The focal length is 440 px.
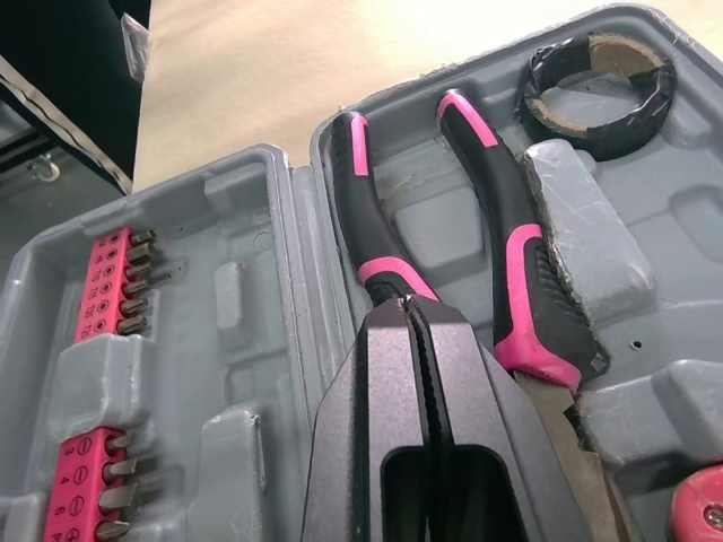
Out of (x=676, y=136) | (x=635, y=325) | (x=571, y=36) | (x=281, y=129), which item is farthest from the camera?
(x=281, y=129)

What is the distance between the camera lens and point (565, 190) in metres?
0.12

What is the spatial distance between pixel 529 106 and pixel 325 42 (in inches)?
5.16

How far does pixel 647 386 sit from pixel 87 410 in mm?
147

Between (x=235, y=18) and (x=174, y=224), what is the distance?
0.17 m

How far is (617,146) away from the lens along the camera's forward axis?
0.13 m

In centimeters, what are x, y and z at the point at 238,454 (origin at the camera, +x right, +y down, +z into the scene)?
(-3.1, 4.6, 11.1)

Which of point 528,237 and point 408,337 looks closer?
point 408,337

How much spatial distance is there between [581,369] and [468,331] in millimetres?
36

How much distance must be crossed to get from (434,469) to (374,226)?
7.7 centimetres

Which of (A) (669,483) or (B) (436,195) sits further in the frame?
(B) (436,195)

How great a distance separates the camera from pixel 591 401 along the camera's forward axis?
0.327ft

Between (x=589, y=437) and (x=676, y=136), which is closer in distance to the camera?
(x=589, y=437)

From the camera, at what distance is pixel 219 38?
0.860ft

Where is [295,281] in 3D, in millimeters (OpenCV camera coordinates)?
(-20, 3, 130)

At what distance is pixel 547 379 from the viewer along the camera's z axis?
99 mm

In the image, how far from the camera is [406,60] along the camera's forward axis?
0.658ft

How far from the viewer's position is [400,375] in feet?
0.22

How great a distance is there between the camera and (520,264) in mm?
112

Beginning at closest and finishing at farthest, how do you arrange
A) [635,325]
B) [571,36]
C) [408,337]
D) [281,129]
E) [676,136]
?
[408,337], [635,325], [676,136], [571,36], [281,129]

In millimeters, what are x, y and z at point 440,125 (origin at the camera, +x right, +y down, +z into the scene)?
(27, -52, 159)

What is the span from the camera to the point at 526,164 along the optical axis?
13.4 centimetres

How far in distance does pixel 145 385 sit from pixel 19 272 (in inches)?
3.16
